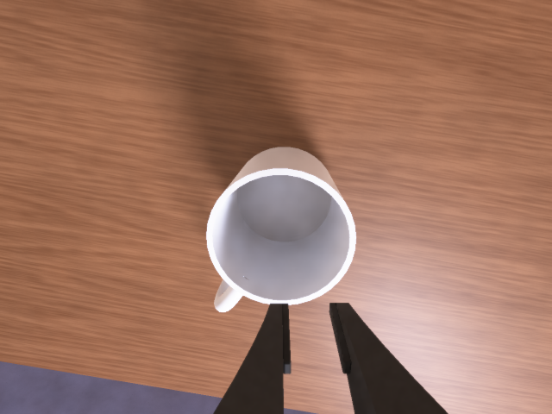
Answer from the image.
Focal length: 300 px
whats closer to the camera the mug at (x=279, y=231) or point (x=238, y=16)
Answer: point (x=238, y=16)
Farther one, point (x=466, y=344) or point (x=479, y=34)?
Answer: point (x=466, y=344)
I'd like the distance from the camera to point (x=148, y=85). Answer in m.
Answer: approximately 0.207 meters
